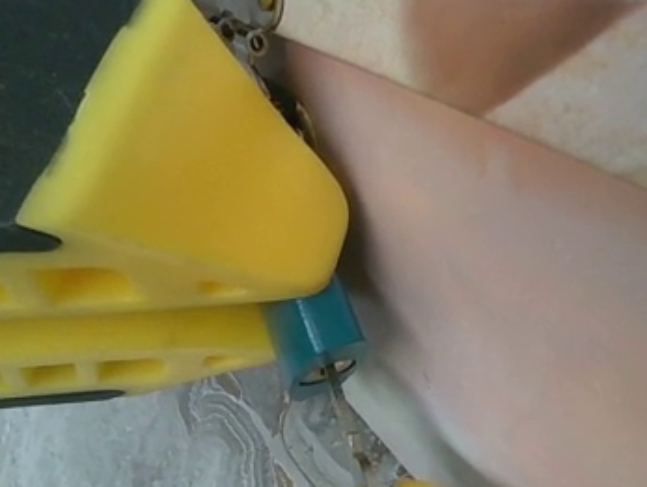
> Pick the farther one: the surface at [148, 260] or the surface at [278, 23]. Tell me briefly.
I think the surface at [278, 23].
> For this image, determine the depth of the surface at [263, 144]. Tell me briefly.
I'd estimate 9.1 centimeters.
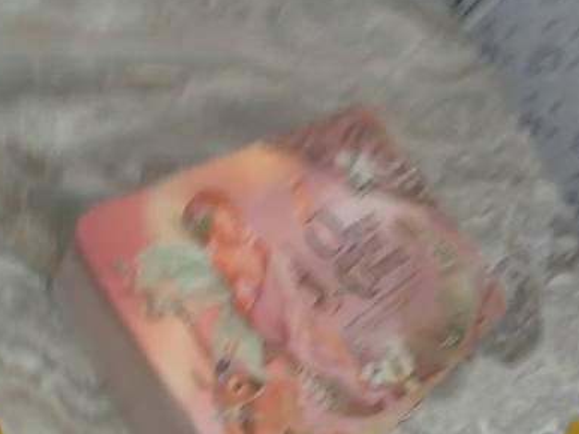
> Pick the farther one: the surface at [84, 151] or the surface at [566, 326]. Tell me briefly.
I think the surface at [566, 326].
> For this image, determine the depth of the surface at [542, 303]. Tell me briefly.
I'd estimate 56.8 centimeters.
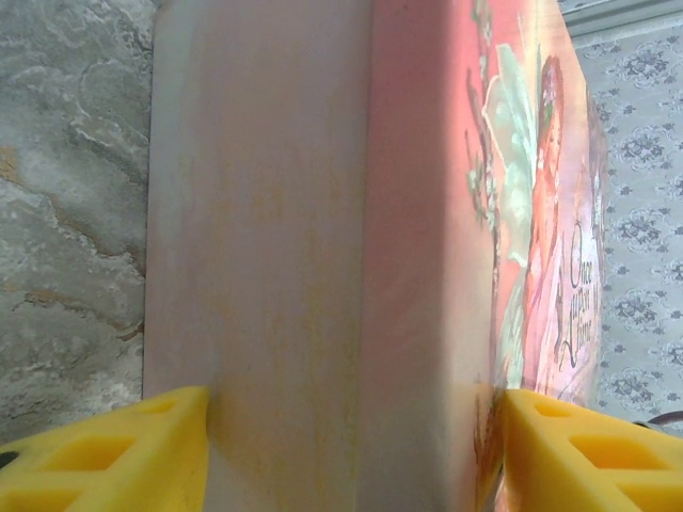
> Pick the farther one: the surface at [156, 388] or the surface at [477, 303]. Tell me briefly.
I think the surface at [156, 388].
> For this image, determine the depth of the surface at [456, 440]. Tell me briefly.
I'd estimate 6.6 centimeters.
